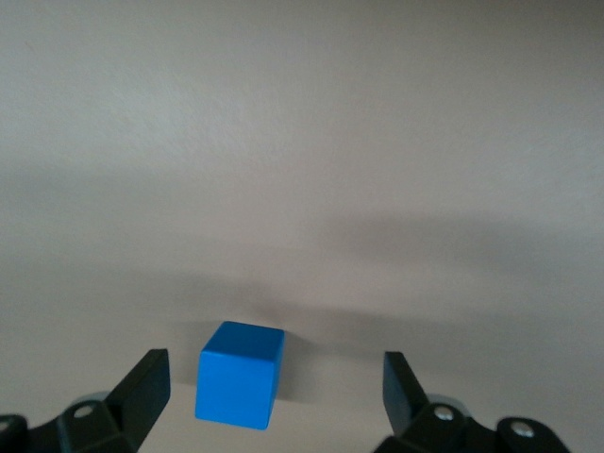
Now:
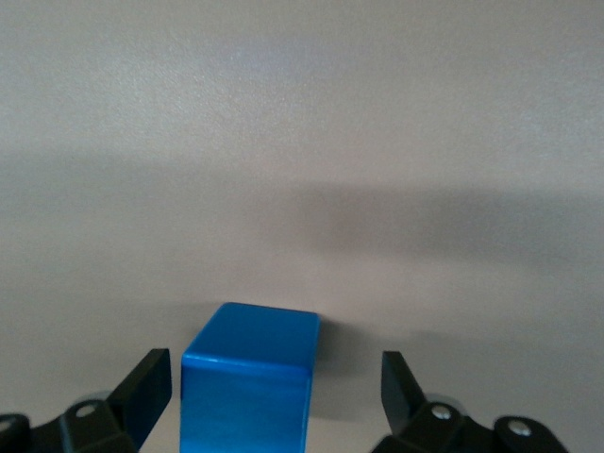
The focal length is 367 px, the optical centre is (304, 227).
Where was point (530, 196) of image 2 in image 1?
[416, 262]
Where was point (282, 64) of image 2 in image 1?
[267, 176]
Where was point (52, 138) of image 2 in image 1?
[118, 211]
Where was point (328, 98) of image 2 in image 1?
[294, 198]
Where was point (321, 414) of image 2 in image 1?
[285, 397]
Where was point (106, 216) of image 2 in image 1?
[150, 262]
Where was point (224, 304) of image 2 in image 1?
[224, 322]
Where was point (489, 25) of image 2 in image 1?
[389, 162]
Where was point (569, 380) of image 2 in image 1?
[443, 378]
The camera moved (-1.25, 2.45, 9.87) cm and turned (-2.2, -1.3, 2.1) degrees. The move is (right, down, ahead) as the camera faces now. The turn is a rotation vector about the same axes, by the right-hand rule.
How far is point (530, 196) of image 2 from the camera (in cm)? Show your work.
Same point in image 1: (416, 262)
Lens distortion: small
With the camera's turn undone = (416, 262) rotated by (2.2, 1.3, -2.1) degrees = (426, 244)
Shift in x = 426 - 530 = -104 px
Pixels from centre = 426 - 304 = 122 px
Depth = (focal length * move right - pixels from centre * move ahead) / shift = (367 * (-1.25) - 122 * 9.87) / (-104) = (-458.75 - 1204.14) / (-104) = -1662.89 / (-104) = 16.0 cm
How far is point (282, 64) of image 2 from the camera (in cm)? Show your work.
Same point in image 1: (267, 176)
Lens distortion: small
With the camera's turn undone = (267, 176) rotated by (2.2, 1.3, -2.1) degrees = (273, 163)
Shift in y = 163 - 64 = 99 px
Pixels from centre = 163 - 227 = -64 px
Depth = (focal length * move down - pixels from centre * move ahead) / shift = (367 * 2.45 - (-64) * 9.87) / 99 = (899.15 - (-631.68)) / 99 = 1530.83 / 99 = 15.5 cm
